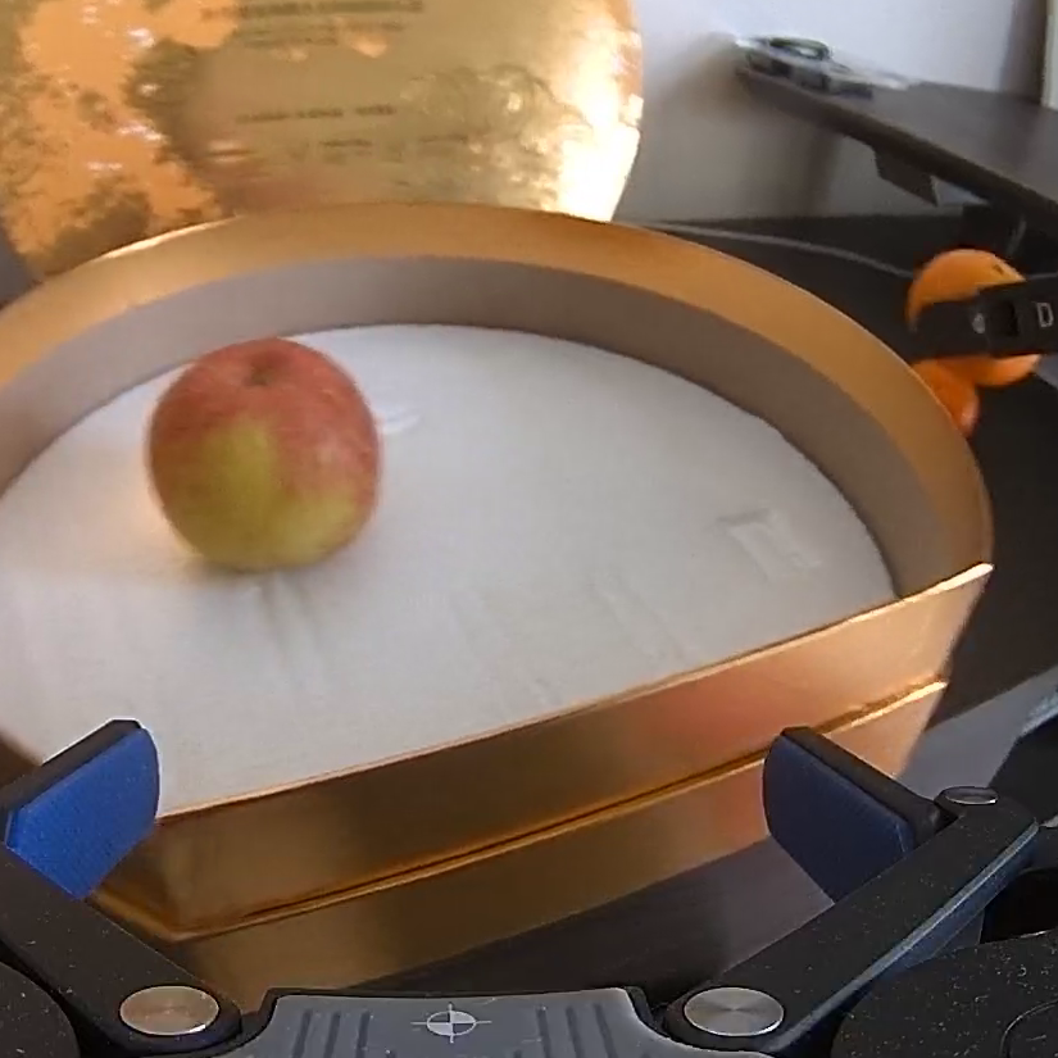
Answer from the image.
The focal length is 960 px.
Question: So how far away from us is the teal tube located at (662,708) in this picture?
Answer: Not in view

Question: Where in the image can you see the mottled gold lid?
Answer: (305,28)

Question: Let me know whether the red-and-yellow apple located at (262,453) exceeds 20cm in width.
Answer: No

